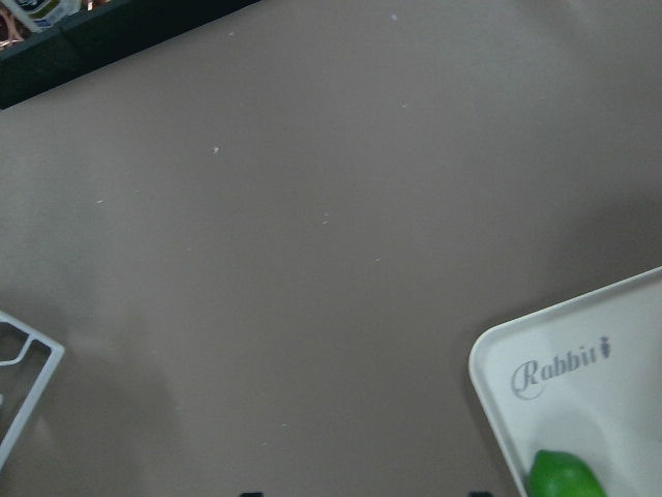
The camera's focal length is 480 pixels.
<question>Say the depth of the spot at (x=304, y=183). Give it in inches. Answer in JSON.</question>
<answer>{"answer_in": 17.3}</answer>
<question>what depth is the spot at (x=549, y=128) at
Give it in inches. Answer in JSON.</question>
<answer>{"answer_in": 17.0}</answer>
<question>The spot at (x=259, y=298) from the spot at (x=3, y=449), distance? Give it in inches. Answer in JSON.</question>
<answer>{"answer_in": 10.0}</answer>
<question>Need depth of the spot at (x=3, y=449) from the camera. Give it in inches. Answer in JSON.</question>
<answer>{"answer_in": 16.2}</answer>
<question>How far away does the spot at (x=518, y=452) sit from the point where this was shot? Give it in inches. Answer in JSON.</question>
<answer>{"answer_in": 14.8}</answer>
<question>How much is the distance from the spot at (x=328, y=334) to the spot at (x=518, y=452)? Give it in inches. Answer in JSON.</question>
<answer>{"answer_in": 6.9}</answer>
<question>How far into the scene is the spot at (x=328, y=334), counting from the camera? Give it in inches. Answer in JSON.</question>
<answer>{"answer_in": 16.1}</answer>
<question>Q: distance between the spot at (x=304, y=183) and the spot at (x=287, y=258)? Give it in inches. Answer in JSON.</question>
<answer>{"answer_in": 2.8}</answer>
